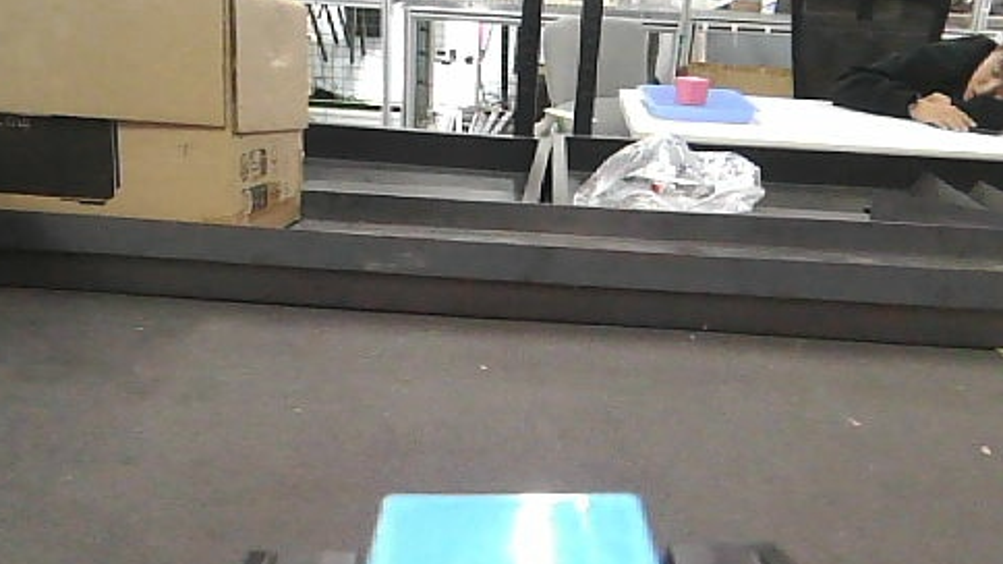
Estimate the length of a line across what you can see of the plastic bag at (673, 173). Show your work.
Actual span ≈ 25.3 cm
Edges: (594, 170), (760, 177)
Span in pixels = √((760 − 594)² + (177 − 170)²) = 166 px
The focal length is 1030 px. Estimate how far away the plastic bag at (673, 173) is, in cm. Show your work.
Distance from the camera = focal length × actual span ÷ span in pixels = 1030 × 25.3 ÷ 166 = 157.0 cm
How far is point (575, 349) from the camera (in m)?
0.89
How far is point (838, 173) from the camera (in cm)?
182.0
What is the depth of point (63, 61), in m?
0.90
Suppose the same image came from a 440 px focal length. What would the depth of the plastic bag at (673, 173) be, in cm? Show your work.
Distance from the camera = focal length × actual span ÷ span in pixels = 440 × 25.3 ÷ 166 = 67.1 cm
